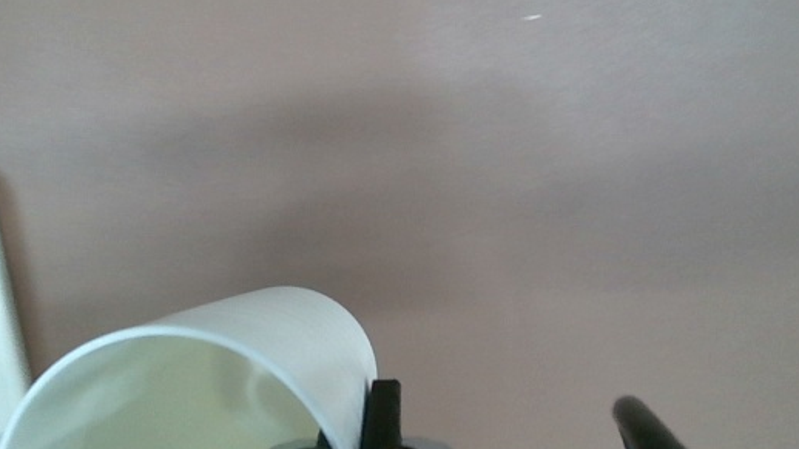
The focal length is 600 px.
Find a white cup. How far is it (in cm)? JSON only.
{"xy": [218, 383], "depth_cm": 19.5}
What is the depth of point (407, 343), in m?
0.346
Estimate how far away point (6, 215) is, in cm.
35.4
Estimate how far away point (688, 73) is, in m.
0.307
